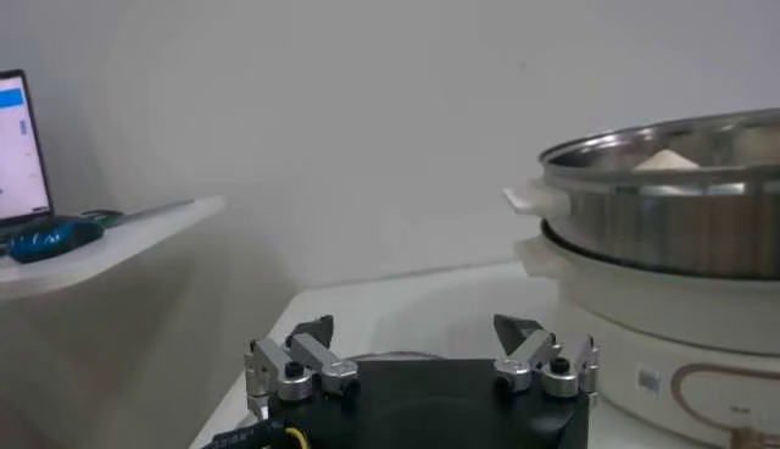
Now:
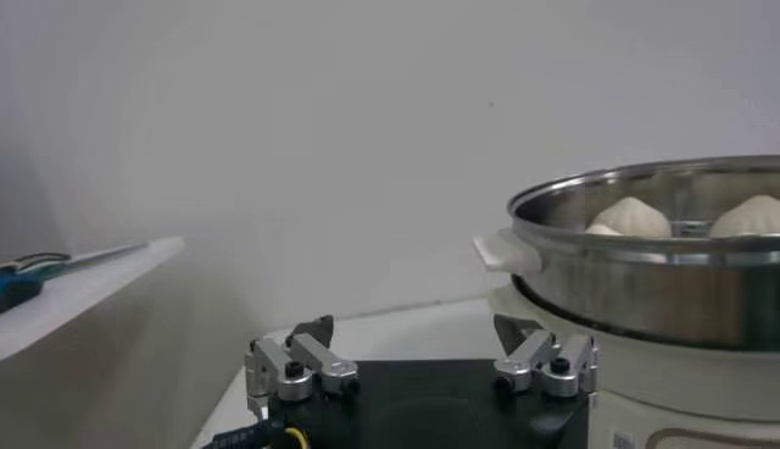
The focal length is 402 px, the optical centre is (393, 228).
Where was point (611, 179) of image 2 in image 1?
[648, 136]
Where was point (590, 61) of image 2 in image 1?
[630, 19]
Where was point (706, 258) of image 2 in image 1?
[741, 187]
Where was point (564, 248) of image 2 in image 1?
[594, 188]
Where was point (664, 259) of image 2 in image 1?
[697, 191]
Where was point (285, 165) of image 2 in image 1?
[319, 128]
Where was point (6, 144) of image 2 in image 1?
[64, 109]
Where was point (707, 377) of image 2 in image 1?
[737, 311]
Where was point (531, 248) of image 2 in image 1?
[561, 192]
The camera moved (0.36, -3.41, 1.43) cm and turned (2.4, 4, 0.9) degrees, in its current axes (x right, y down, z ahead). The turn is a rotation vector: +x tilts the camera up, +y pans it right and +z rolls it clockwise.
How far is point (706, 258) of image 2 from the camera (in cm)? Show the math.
Same point in image 1: (741, 187)
Lens distortion: small
Corrected for the turn = (741, 187) rotated by (-2.4, -4, -0.9) degrees = (693, 201)
Shift in y = 201 − 258 = -57 px
Pixels from centre = 201 − 228 = -27 px
Depth = (focal length × move down − pixels from centre × move ahead) ÷ shift = (402 × (-3.41) − (-27) × 1.43) ÷ (-57) = (-1370.82 − (-38.61)) ÷ (-57) = -1332.21 ÷ (-57) = 23.4 cm
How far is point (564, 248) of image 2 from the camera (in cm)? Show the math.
Same point in image 1: (594, 188)
Lens distortion: small
Corrected for the turn = (594, 188) rotated by (-2.4, -4, -0.9) degrees = (559, 203)
Shift in y = 203 − 248 = -45 px
Pixels from centre = 203 − 228 = -25 px
Depth = (focal length × move down − pixels from centre × move ahead) ÷ shift = (402 × (-3.41) − (-25) × 1.43) ÷ (-45) = (-1370.82 − (-35.75)) ÷ (-45) = -1335.07 ÷ (-45) = 29.7 cm
